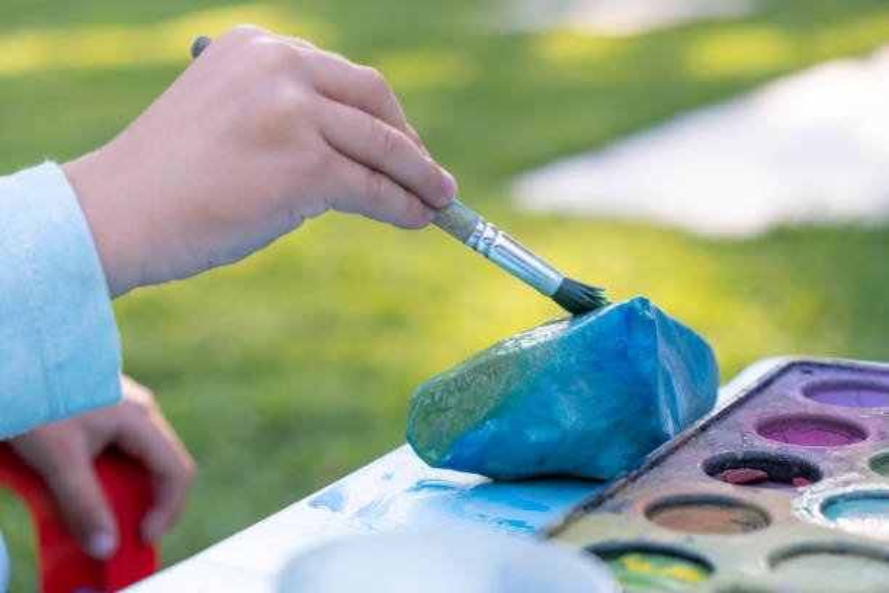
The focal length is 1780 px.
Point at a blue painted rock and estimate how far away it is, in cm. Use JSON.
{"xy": [567, 397], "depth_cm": 50.2}
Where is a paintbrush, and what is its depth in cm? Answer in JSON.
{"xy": [503, 250], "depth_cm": 52.6}
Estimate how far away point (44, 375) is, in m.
0.481
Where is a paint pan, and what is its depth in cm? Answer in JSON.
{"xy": [706, 515], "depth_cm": 47.0}
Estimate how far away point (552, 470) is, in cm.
51.0
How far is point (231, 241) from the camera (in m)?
0.510
